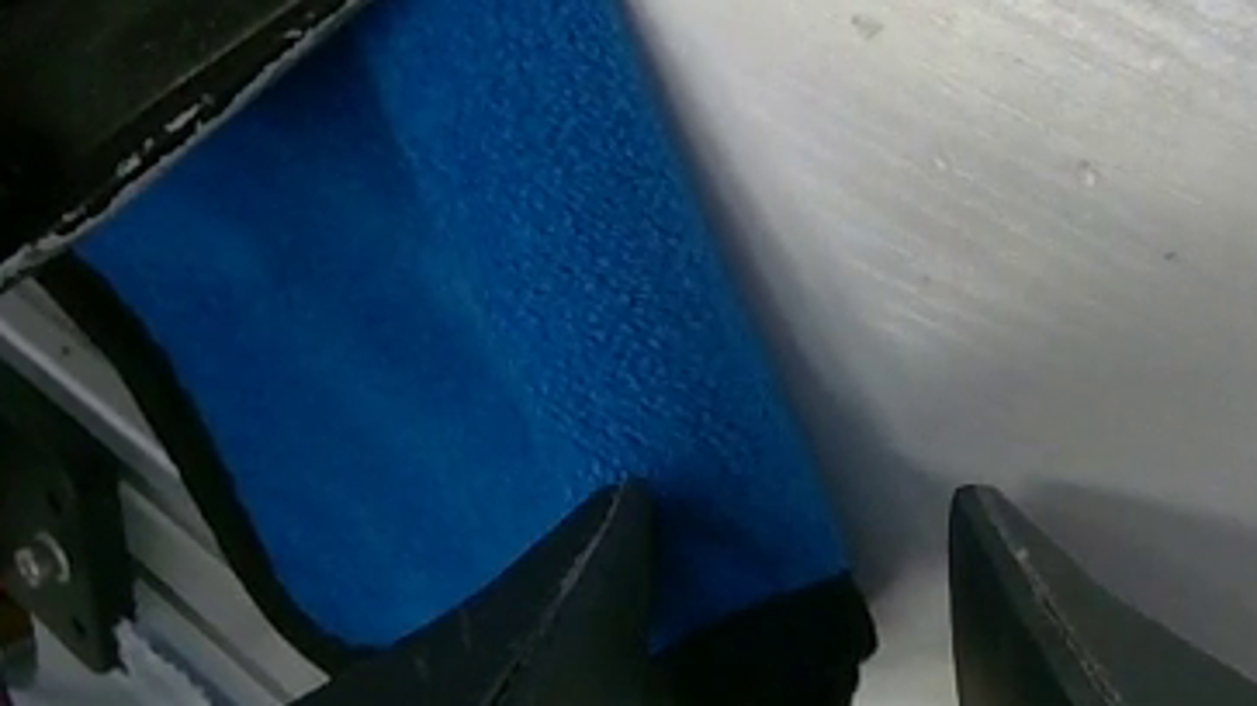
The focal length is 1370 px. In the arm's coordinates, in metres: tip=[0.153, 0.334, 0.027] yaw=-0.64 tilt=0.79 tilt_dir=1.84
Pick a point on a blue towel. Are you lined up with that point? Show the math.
Blue towel: at (441, 306)
Where the gripper would land, going straight down: (895, 453)
Gap right in the picture ≈ -0.063 m
Gap up in the picture ≈ 0.008 m
Picture right, in the arm's axes = (cos(yaw), sin(yaw)) = (cos(-0.64), sin(-0.64)) = (0.802, -0.597)
Picture up, in the arm's axes = (-sin(yaw), cos(yaw)) = (0.597, 0.802)
Move = gap right × picture right + gap up × picture up = -0.063 × (0.802, -0.597) + 0.008 × (0.597, 0.802) = (-0.046, 0.044) m
New position = tip + move = (0.153, 0.334) + (-0.046, 0.044) = (0.107, 0.378) m
Distance to move = √((-0.046)² + 0.044²) = 0.064 m
Lined up (within 0.02 m)? 0.064 ≥ 0.02, so no
